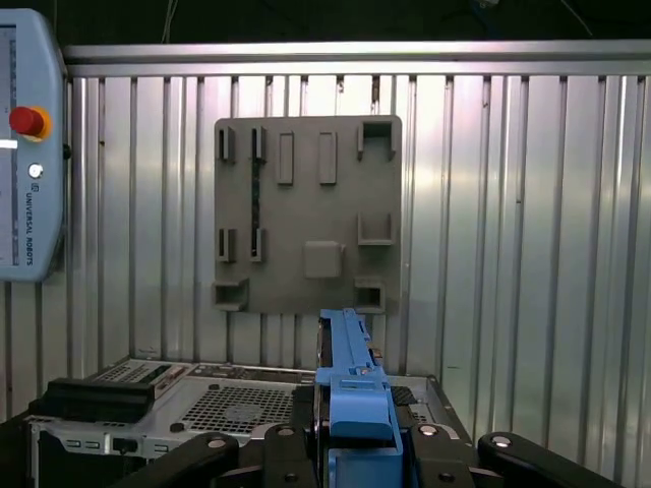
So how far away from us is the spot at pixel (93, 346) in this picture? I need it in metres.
0.48 metres
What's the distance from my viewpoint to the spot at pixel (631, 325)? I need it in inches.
17 inches
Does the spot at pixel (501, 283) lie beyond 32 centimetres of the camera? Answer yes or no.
yes
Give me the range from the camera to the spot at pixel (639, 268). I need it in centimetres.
43 centimetres
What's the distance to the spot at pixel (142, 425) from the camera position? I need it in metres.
0.31 metres
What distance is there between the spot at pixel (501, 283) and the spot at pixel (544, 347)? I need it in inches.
3 inches
